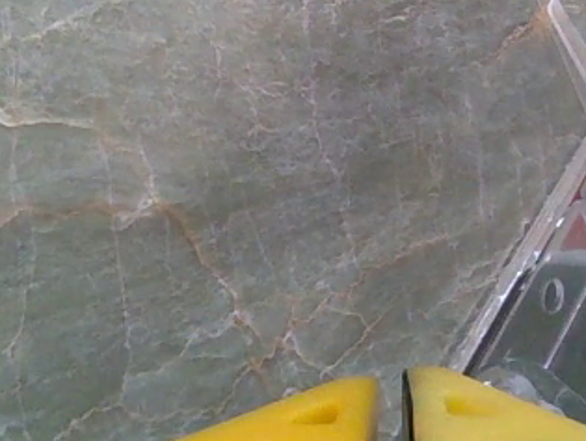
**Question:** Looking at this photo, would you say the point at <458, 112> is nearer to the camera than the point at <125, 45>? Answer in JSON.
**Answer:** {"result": false}

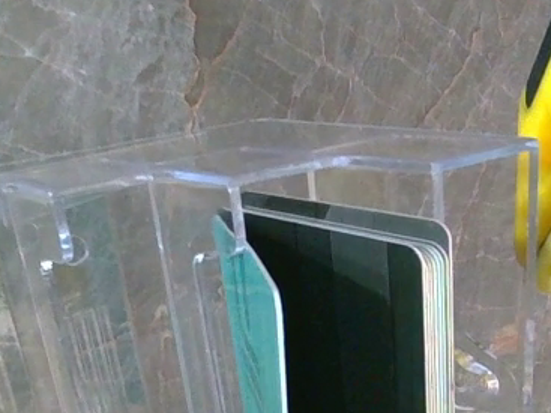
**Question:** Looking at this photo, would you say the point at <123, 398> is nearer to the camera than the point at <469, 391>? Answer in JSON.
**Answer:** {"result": true}

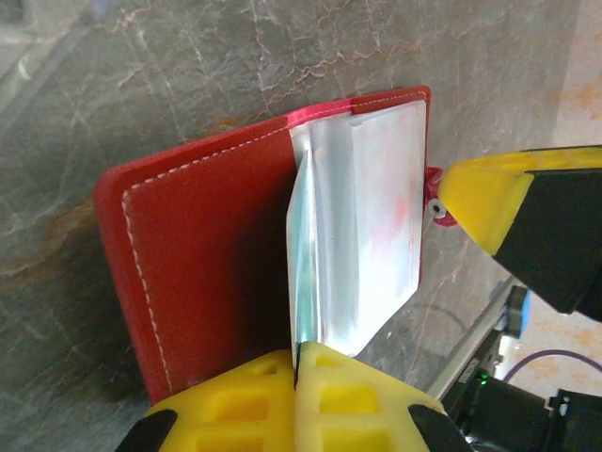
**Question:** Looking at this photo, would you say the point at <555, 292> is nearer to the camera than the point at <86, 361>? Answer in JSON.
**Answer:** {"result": false}

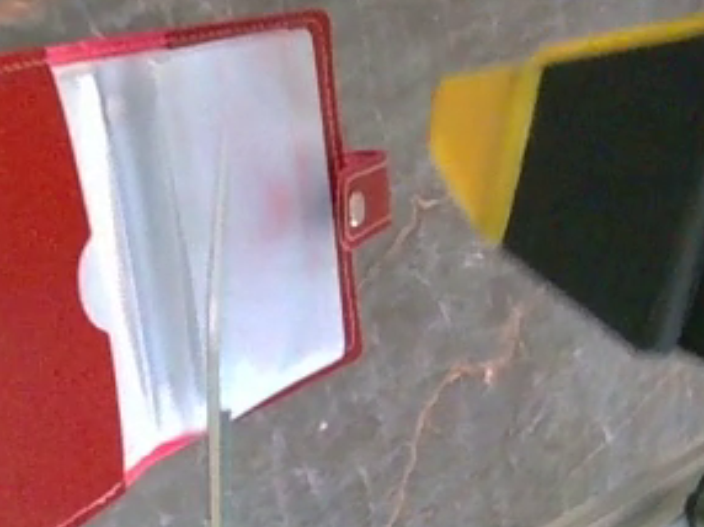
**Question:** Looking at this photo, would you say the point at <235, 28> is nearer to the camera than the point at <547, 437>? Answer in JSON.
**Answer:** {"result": true}

